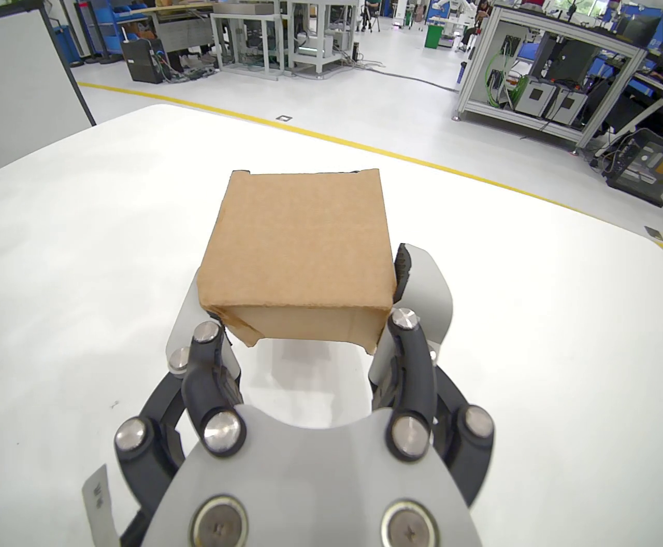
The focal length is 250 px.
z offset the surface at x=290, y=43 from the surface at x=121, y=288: 277.9 cm.
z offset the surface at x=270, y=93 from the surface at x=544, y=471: 255.9 cm.
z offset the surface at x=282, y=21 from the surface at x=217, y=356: 286.3 cm.
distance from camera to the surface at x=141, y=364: 19.3 cm.
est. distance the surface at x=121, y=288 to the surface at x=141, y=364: 8.8 cm.
